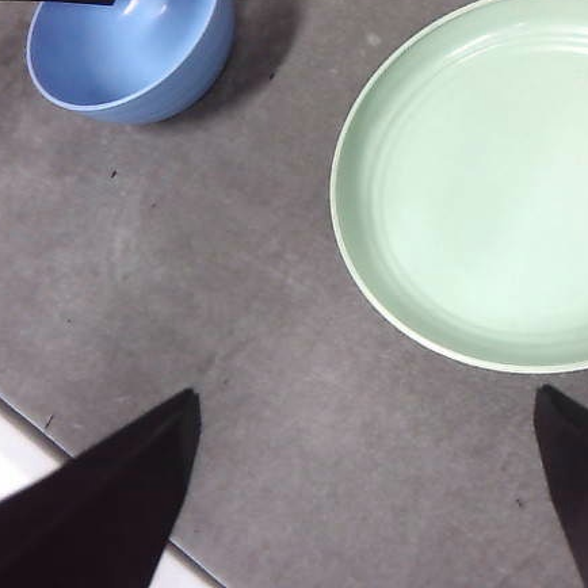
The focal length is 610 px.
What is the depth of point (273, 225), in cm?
35.7
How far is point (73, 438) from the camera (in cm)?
35.0
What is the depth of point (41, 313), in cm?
38.6
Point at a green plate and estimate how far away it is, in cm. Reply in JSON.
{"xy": [550, 168], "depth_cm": 31.6}
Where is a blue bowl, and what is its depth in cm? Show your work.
Pixel: (134, 60)
Edges: (30, 30), (233, 30)
Size in the image = 233 - 30 = 203 px
True size ≈ 12.8 cm
Depth = focal length · true size / size in the image = 610 · 12.8 / 203 = 38.5 cm
